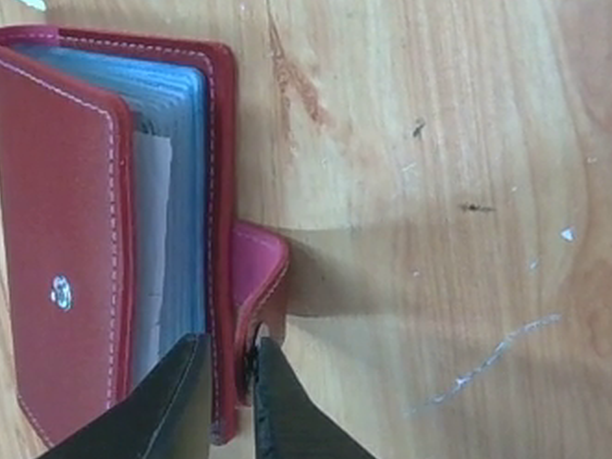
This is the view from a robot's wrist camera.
### Which is further into the scene, the spot at <322, 0> or the spot at <161, 15>?
The spot at <161, 15>.

### I'd like to know which is nearer the camera: the spot at <43, 293> or the spot at <100, 137>.
The spot at <100, 137>.

### What's the distance from my viewpoint to the spot at <263, 50> in cm? A rough figure will do.
Around 17 centimeters.

